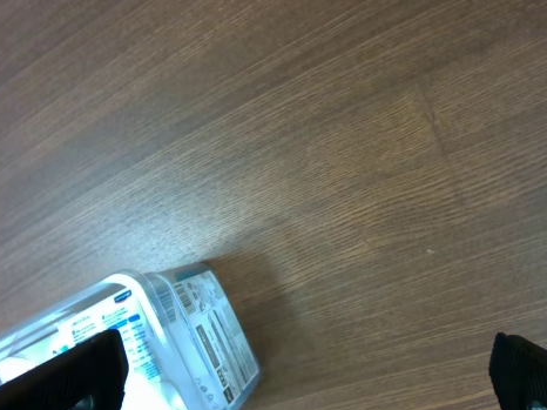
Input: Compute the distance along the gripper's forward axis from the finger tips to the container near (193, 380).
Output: Approximately 9.6 centimeters
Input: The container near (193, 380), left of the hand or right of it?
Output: Left
